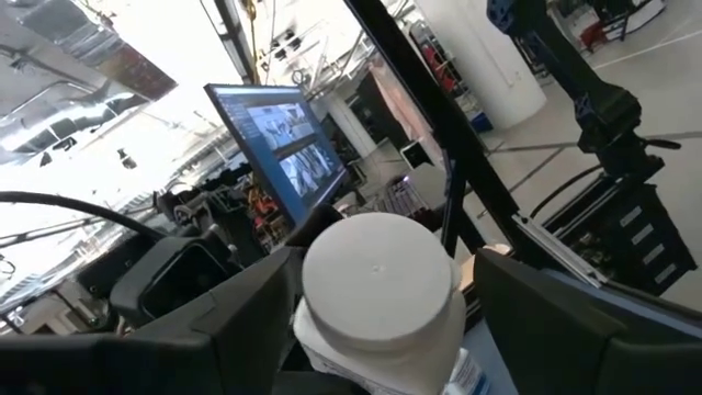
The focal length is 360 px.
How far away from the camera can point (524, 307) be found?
80 mm

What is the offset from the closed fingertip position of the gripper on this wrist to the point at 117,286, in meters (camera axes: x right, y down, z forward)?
(-0.135, 0.026, 0.076)

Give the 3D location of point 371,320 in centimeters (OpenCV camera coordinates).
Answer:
(0.4, 3.0, 9.0)

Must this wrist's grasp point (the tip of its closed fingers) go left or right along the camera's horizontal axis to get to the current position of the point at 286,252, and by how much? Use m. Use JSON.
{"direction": "left", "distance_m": 0.029}

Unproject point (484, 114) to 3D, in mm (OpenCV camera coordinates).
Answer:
(1598, -1057, 4348)

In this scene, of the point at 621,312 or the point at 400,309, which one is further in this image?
the point at 400,309

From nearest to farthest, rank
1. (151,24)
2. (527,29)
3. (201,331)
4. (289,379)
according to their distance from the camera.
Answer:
(201,331)
(289,379)
(527,29)
(151,24)

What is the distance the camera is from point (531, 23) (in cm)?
59.7

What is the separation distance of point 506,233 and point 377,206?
0.662 metres

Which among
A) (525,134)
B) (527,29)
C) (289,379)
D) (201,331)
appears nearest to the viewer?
(201,331)

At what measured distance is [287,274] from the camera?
0.096m

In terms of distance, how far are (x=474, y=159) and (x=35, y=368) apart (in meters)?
0.568

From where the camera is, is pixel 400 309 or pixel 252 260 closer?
pixel 400 309

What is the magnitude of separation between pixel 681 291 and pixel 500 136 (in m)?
3.917

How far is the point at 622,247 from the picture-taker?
60.0 centimetres

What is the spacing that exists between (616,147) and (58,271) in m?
5.275

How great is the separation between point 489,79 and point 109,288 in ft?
14.100

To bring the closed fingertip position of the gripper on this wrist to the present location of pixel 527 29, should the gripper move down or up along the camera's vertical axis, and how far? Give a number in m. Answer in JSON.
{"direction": "up", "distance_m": 0.312}

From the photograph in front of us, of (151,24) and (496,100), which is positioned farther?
(496,100)

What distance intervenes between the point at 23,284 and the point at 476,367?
5.162 m

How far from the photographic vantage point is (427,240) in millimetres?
100

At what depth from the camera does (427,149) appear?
2043 millimetres

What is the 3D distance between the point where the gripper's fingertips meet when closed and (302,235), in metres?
0.141

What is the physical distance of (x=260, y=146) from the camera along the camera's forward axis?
0.901 m

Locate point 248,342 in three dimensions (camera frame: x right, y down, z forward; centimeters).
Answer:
(-2.1, 2.8, 7.0)

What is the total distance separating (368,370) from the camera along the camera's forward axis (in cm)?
9.9

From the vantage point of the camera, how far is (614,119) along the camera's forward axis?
22.68 inches
